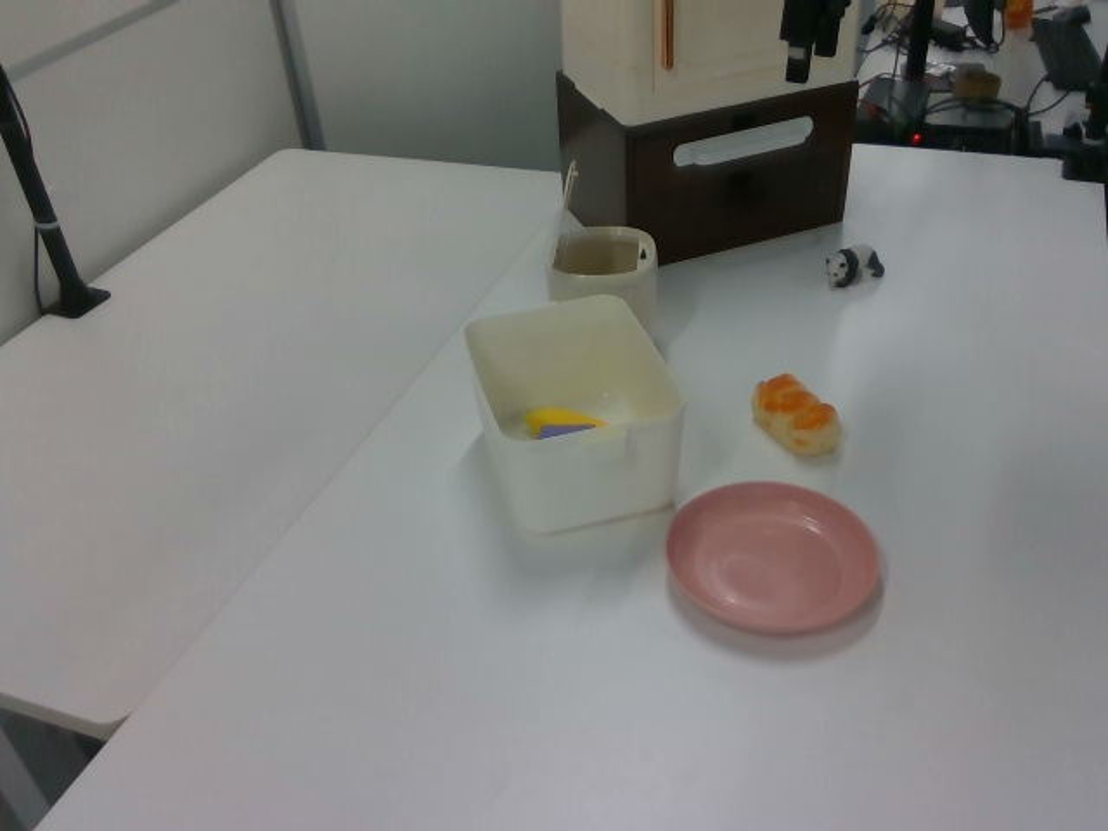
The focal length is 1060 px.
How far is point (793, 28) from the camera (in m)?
1.023
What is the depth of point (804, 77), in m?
1.042
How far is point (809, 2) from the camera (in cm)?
98.2
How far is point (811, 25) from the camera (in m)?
1.015
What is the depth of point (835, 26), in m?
1.093
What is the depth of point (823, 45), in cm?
110.9
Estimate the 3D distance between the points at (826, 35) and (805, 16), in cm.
12.6
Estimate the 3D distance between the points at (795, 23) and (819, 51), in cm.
10.2
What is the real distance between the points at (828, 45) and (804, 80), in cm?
9.3
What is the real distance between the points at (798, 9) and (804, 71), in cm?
6.8
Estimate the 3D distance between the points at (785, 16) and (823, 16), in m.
0.043
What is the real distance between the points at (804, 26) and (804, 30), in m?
0.003
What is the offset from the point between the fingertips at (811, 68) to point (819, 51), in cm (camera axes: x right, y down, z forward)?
1.6, -2.8, 3.0
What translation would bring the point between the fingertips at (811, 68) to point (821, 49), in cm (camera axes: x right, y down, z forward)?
1.8, -2.9, 2.8
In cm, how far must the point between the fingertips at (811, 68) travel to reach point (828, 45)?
4.5
